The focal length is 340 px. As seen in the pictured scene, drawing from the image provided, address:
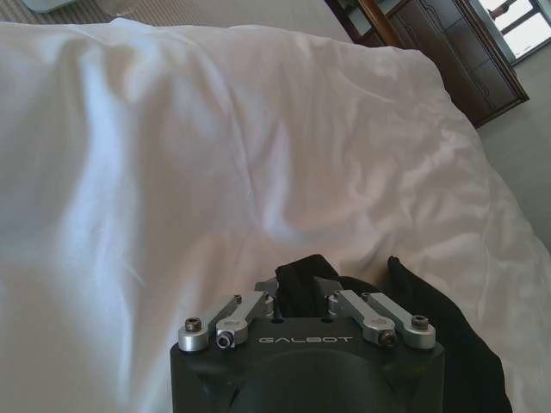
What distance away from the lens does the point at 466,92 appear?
2524 millimetres

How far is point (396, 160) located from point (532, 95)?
297.9 cm

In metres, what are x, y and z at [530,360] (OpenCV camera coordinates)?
(0.402, 0.236, 0.532)

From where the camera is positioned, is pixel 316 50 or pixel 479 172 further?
pixel 479 172

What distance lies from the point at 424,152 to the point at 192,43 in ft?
1.777

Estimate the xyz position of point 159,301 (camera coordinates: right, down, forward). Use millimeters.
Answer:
(-62, 49, 181)

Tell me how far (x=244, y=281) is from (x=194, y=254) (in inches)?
1.93

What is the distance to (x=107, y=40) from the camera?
0.679ft

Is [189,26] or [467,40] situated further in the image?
[467,40]

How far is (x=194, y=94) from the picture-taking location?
219mm

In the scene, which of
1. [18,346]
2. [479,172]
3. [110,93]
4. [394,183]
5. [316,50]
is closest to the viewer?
[18,346]

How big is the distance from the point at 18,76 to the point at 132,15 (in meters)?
0.451

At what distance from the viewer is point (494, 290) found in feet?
1.820

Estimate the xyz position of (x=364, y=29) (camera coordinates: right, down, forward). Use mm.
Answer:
(779, -1598, 2979)

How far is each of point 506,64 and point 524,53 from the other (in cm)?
42.2

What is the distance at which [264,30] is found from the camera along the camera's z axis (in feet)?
1.156

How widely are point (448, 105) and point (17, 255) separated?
133.3 cm

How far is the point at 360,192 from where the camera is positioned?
0.388 m

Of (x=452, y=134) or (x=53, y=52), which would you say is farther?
(x=452, y=134)

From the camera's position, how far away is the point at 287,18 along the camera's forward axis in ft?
3.240

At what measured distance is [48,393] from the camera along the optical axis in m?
0.135

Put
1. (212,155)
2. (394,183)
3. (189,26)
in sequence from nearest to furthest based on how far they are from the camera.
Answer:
(212,155) < (189,26) < (394,183)

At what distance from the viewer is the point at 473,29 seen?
2381mm
